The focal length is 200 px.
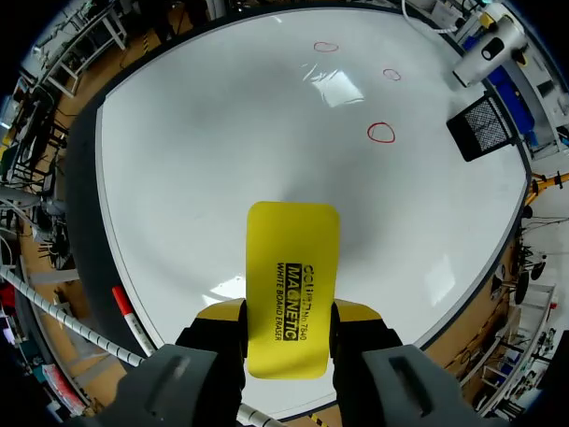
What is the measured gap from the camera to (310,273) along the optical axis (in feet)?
0.30

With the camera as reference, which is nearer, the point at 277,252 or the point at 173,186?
the point at 277,252

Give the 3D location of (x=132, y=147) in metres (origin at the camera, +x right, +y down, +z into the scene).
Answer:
(-0.200, -0.087, 0.190)

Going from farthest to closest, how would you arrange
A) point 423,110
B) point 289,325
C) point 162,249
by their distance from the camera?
1. point 423,110
2. point 162,249
3. point 289,325

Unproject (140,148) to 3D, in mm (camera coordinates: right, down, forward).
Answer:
(-182, -83, 190)

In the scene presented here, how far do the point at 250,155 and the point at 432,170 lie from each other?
0.22 metres

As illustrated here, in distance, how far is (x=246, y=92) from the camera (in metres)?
0.20

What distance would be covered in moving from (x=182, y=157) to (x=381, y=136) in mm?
224

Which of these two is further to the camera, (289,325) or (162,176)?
(162,176)

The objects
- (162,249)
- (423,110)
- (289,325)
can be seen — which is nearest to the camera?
(289,325)

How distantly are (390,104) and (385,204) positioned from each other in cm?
13.9

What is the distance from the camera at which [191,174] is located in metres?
0.19

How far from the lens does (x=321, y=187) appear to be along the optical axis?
186mm

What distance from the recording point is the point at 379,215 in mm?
184

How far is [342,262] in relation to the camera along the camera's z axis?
0.584ft

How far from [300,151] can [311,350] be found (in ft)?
0.56

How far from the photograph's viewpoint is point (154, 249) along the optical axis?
0.17 meters

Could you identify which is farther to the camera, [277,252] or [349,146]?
[349,146]

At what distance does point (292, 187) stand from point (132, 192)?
0.623 feet

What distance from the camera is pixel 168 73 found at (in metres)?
0.20

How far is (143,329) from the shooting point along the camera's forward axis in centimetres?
16.3

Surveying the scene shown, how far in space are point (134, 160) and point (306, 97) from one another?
225 millimetres

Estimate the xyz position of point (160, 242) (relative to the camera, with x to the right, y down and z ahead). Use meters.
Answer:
(-0.131, 0.030, 0.176)
